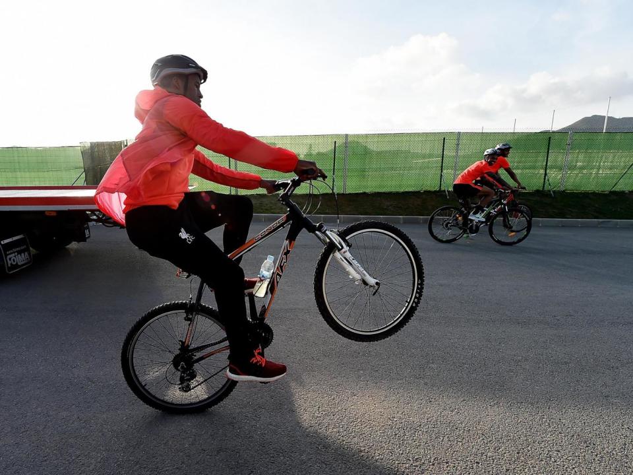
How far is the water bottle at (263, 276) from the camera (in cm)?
259.8
